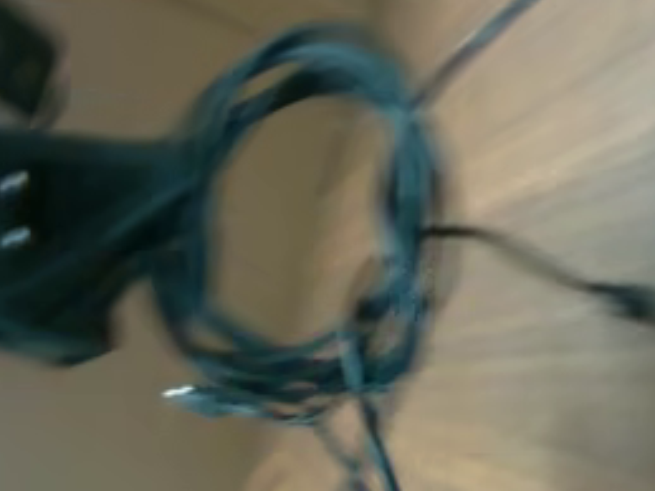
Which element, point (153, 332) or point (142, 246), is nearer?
point (142, 246)

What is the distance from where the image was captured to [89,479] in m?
0.847

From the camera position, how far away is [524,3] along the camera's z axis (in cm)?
48.0

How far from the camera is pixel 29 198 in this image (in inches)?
11.05

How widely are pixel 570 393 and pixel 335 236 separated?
0.517 meters

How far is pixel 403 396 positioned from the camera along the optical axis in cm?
49.4

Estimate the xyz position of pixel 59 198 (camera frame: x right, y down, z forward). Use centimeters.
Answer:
(-8.4, -1.4, 28.3)

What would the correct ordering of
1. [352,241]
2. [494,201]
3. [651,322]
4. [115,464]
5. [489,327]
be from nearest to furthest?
[651,322], [489,327], [494,201], [352,241], [115,464]

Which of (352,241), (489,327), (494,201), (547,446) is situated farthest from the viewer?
(352,241)

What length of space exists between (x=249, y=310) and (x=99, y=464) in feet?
0.708

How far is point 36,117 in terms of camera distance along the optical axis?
0.346m

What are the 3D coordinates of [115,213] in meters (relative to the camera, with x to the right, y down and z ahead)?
(-0.067, -0.010, 0.282)

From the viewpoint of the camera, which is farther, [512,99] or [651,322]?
[512,99]

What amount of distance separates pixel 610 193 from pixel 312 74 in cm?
14.1

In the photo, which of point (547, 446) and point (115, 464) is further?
point (115, 464)

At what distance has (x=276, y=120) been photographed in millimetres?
970

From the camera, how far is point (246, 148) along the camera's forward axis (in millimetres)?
958

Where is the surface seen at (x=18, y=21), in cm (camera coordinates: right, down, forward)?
(-11.4, -8.4, 34.0)

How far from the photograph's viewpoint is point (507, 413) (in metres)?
0.357

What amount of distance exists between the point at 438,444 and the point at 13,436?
0.555 metres

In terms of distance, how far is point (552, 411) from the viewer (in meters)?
0.319

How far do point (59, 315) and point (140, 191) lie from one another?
0.172 ft

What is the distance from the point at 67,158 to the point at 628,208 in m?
0.203
